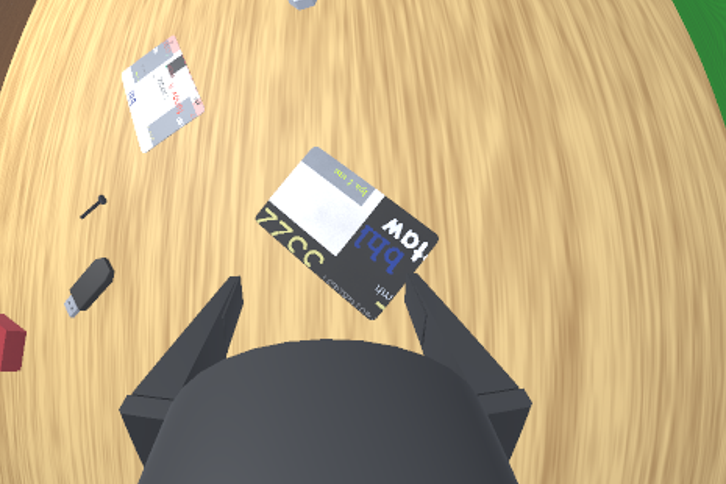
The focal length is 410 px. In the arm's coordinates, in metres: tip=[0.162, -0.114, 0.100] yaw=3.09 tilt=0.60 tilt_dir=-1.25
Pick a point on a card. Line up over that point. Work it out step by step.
Card: pixel (347, 231)
Spot straight below the gripper: (350, 295)
Gap right in the image ~ -0.001 m
Gap up in the image ~ 0.033 m
Image right, in the arm's axes = (cos(yaw), sin(yaw)) = (cos(3.09), sin(3.09)) = (-0.999, 0.052)
Image up, in the arm's axes = (-sin(yaw), cos(yaw)) = (-0.052, -0.999)
Move = gap right * image right + gap up * image up = -0.001 * (-0.999, 0.052) + 0.033 * (-0.052, -0.999) = (-0.001, -0.033) m
Goal = tip + move = (0.162, -0.114) + (-0.001, -0.033) = (0.161, -0.147) m
Length of the move = sqrt((-0.001)**2 + (-0.033)**2) = 0.033 m
Already lined up (within 0.02 m)? 0.033 >= 0.02, so no
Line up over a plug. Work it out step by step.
Plug: pixel (89, 286)
Spot straight below the gripper: (350, 295)
Gap right in the image ~ -0.169 m
Gap up in the image ~ 0.003 m
Image right, in the arm's axes = (cos(yaw), sin(yaw)) = (cos(3.09), sin(3.09)) = (-0.999, 0.052)
Image up, in the arm's axes = (-sin(yaw), cos(yaw)) = (-0.052, -0.999)
Move = gap right * image right + gap up * image up = -0.169 * (-0.999, 0.052) + 0.003 * (-0.052, -0.999) = (0.169, -0.012) m
Goal = tip + move = (0.162, -0.114) + (0.169, -0.012) = (0.331, -0.126) m
Length of the move = sqrt(0.169**2 + (-0.012)**2) = 0.169 m
Already lined up (within 0.02 m)? 0.169 >= 0.02, so no
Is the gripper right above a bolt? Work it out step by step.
Bolt: pixel (100, 202)
Spot straight below the gripper: (350, 295)
Gap right in the image ~ -0.168 m
Gap up in the image ~ 0.060 m
Image right, in the arm's axes = (cos(yaw), sin(yaw)) = (cos(3.09), sin(3.09)) = (-0.999, 0.052)
Image up, in the arm's axes = (-sin(yaw), cos(yaw)) = (-0.052, -0.999)
Move = gap right * image right + gap up * image up = -0.168 * (-0.999, 0.052) + 0.060 * (-0.052, -0.999) = (0.165, -0.069) m
Goal = tip + move = (0.162, -0.114) + (0.165, -0.069) = (0.327, -0.183) m
Length of the move = sqrt(0.165**2 + (-0.069)**2) = 0.179 m
Lined up (within 0.02 m)? 0.179 >= 0.02, so no
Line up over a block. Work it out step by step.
Block: pixel (2, 342)
Spot straight below the gripper: (350, 295)
Gap right in the image ~ -0.259 m
Gap up in the image ~ -0.046 m
Image right, in the arm's axes = (cos(yaw), sin(yaw)) = (cos(3.09), sin(3.09)) = (-0.999, 0.052)
Image up, in the arm's axes = (-sin(yaw), cos(yaw)) = (-0.052, -0.999)
Move = gap right * image right + gap up * image up = -0.259 * (-0.999, 0.052) + (-0.046) * (-0.052, -0.999) = (0.261, 0.032) m
Goal = tip + move = (0.162, -0.114) + (0.261, 0.032) = (0.423, -0.082) m
Length of the move = sqrt(0.261**2 + 0.032**2) = 0.263 m
Already lined up (within 0.02 m)? 0.263 >= 0.02, so no
